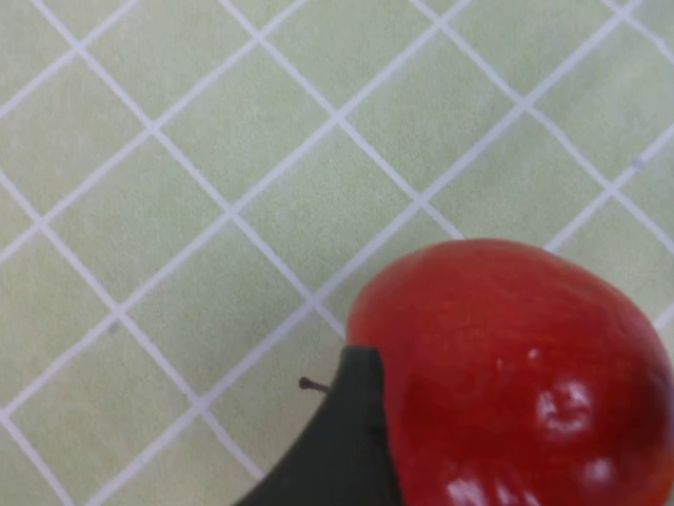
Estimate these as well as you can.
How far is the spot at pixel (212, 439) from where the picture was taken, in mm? 203 mm
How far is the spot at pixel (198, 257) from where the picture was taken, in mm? 216 mm
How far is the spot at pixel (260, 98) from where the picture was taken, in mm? 226 mm
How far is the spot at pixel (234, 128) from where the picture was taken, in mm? 224 mm
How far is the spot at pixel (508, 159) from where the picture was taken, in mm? 216 mm
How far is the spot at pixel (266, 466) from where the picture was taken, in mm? 203 mm
